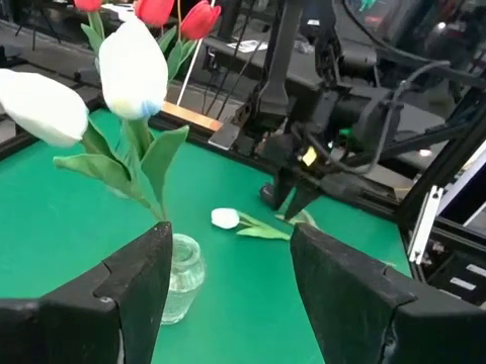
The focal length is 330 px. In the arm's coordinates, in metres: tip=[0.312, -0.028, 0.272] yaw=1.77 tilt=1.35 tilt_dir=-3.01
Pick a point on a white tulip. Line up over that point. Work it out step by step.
White tulip: at (134, 70)
Spot straight below the gripper: below the picture
Offset right in the picture ≈ -0.047 m
Offset up in the picture ≈ 0.074 m
Picture right, in the arm's axes = (cos(yaw), sin(yaw)) = (cos(1.77), sin(1.77)) = (-0.198, 0.980)
Picture up, in the arm's axes = (-sin(yaw), cos(yaw)) = (-0.980, -0.198)
Move = offset right × picture right + offset up × picture up = -0.047 × (-0.198, 0.980) + 0.074 × (-0.980, -0.198) = (-0.063, -0.061) m
Goal = tip + move = (0.312, -0.028) + (-0.063, -0.061) = (0.249, -0.089) m
Distance to move = √((-0.063)² + (-0.061)²) = 0.088 m
Already lined up (within 0.02 m)? 0.088 ≥ 0.02, so no
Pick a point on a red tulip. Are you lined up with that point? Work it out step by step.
Red tulip: at (198, 21)
Spot straight below the gripper: below the picture
Offset right in the picture ≈ -0.014 m
Offset up in the picture ≈ 0.323 m
Picture right, in the arm's axes = (cos(yaw), sin(yaw)) = (cos(1.77), sin(1.77)) = (-0.198, 0.980)
Picture up, in the arm's axes = (-sin(yaw), cos(yaw)) = (-0.980, -0.198)
Move = offset right × picture right + offset up × picture up = -0.014 × (-0.198, 0.980) + 0.323 × (-0.980, -0.198) = (-0.314, -0.078) m
Goal = tip + move = (0.312, -0.028) + (-0.314, -0.078) = (-0.002, -0.106) m
Distance to move = √((-0.314)² + (-0.078)²) = 0.324 m
Lined up (within 0.02 m)? 0.324 ≥ 0.02, so no
